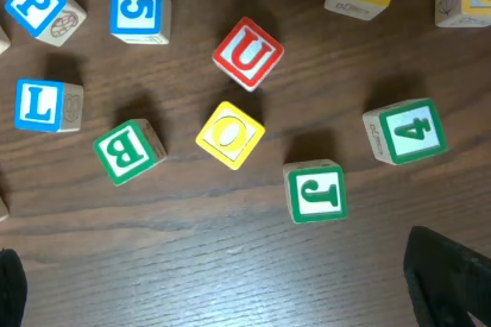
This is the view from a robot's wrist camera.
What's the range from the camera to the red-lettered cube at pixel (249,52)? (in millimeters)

218

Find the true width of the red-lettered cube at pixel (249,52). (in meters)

0.030

